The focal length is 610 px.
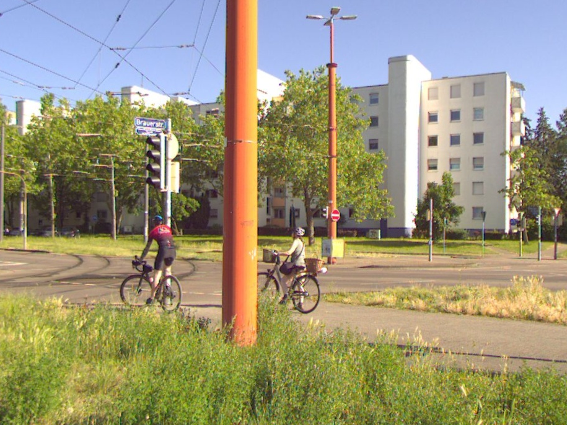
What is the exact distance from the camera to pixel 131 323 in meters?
7.77

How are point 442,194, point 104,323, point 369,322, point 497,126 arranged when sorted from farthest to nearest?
point 497,126, point 442,194, point 369,322, point 104,323

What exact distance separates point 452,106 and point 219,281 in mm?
69733

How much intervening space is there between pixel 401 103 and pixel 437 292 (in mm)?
60889

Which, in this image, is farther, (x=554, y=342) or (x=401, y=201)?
(x=401, y=201)

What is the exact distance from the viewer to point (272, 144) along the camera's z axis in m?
53.3

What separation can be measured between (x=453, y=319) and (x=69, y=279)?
12970mm

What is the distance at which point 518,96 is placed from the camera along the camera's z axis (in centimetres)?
7356

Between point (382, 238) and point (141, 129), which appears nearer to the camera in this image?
point (141, 129)

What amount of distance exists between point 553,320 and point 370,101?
6865 centimetres

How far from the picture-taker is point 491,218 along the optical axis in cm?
7023

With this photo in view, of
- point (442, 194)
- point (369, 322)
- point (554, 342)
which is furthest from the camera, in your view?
point (442, 194)

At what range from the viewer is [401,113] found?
7105 centimetres

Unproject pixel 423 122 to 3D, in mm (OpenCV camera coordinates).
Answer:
(16884, -10373, 73985)

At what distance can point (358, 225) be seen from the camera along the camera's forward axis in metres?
77.4

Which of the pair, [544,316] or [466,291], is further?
[466,291]

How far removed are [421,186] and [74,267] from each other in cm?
5516

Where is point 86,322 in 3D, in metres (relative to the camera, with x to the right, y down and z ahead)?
(-2.52, 1.35, 7.72)

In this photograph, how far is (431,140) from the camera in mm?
73817

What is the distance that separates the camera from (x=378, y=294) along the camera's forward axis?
42.8 feet

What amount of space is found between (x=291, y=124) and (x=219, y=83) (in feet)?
157

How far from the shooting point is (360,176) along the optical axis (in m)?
55.0

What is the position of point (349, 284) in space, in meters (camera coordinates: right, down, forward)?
(1.80, 1.89, 16.72)
